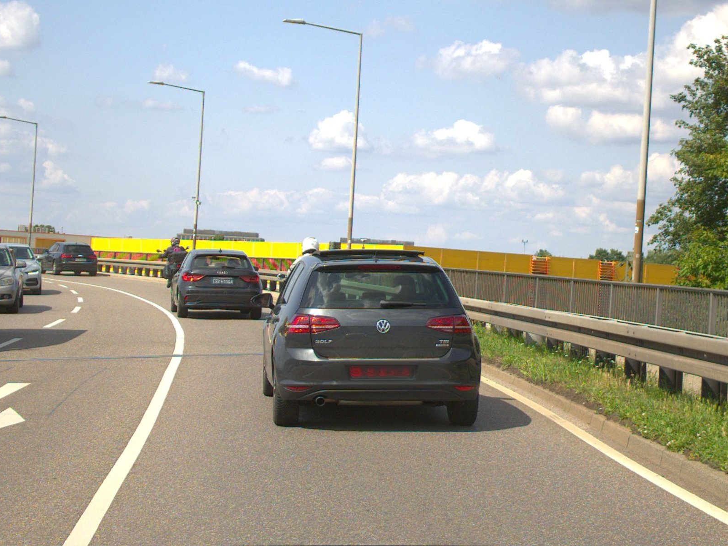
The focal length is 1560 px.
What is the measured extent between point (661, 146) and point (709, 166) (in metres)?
1.00

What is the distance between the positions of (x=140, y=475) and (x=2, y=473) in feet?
3.00

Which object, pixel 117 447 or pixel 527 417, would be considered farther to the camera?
pixel 527 417

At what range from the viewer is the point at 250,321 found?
1181 inches

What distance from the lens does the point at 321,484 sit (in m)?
10.00

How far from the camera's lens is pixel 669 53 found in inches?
1050

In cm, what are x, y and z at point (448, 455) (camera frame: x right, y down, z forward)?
(62, 132, 1141)

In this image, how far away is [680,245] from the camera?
29.0 m

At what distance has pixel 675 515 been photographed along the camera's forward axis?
8960mm

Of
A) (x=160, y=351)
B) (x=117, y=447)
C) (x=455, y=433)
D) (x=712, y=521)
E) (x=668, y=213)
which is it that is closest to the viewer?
(x=712, y=521)

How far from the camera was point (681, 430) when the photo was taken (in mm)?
11194

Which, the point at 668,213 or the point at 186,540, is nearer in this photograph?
the point at 186,540

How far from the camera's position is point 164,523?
8.55 m

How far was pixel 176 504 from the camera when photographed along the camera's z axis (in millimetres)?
9255

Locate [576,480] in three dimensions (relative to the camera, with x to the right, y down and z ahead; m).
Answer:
(1.39, 1.35, 10.23)

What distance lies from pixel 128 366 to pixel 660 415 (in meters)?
8.93

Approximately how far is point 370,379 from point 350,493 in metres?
2.13

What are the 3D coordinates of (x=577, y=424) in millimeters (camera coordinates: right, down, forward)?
(1856, 1306, 13565)

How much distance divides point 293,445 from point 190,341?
11977mm

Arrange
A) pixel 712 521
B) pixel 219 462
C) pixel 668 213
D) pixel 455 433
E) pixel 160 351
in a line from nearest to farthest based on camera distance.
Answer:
1. pixel 712 521
2. pixel 219 462
3. pixel 455 433
4. pixel 160 351
5. pixel 668 213

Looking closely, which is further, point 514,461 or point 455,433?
point 455,433

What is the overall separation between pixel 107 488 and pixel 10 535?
63.2 inches

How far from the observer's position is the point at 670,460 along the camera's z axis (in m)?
10.8
